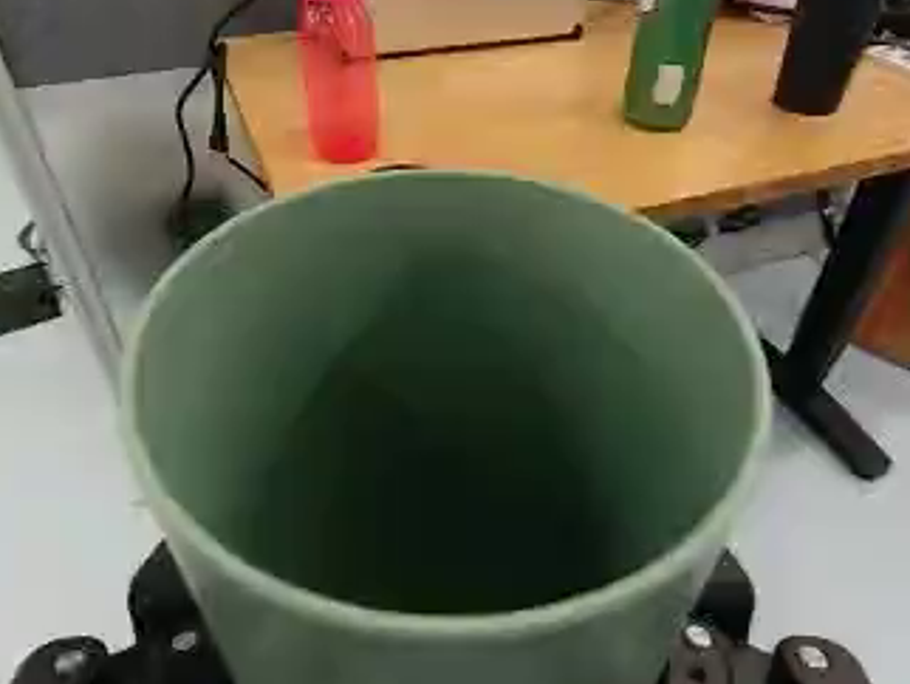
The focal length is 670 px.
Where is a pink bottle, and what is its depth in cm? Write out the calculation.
Pixel: (340, 63)
Edge pixels: (298, 56), (374, 56)
Size in the image = 374 − 298 = 76 px
Physical size ≈ 6.8 cm
Distance from the camera = focal length × physical size ÷ size in the image = 670 × 6.8 ÷ 76 = 59.9 cm
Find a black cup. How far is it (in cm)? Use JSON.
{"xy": [837, 29], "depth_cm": 69.5}
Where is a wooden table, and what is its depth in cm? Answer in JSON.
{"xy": [507, 137], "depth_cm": 70.0}
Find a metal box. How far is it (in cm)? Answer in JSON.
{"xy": [479, 7], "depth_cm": 89.1}
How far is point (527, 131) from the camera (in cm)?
71.1
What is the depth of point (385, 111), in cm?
74.4
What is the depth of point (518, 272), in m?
0.122
